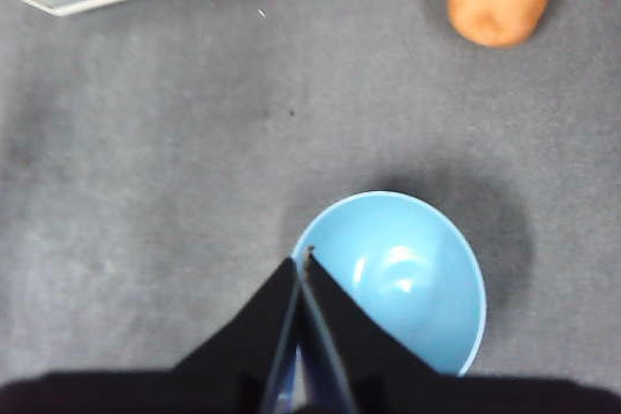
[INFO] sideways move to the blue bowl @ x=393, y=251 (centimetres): right 6.0
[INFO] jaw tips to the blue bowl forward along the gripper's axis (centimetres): 19.4
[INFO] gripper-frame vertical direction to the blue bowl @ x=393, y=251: down
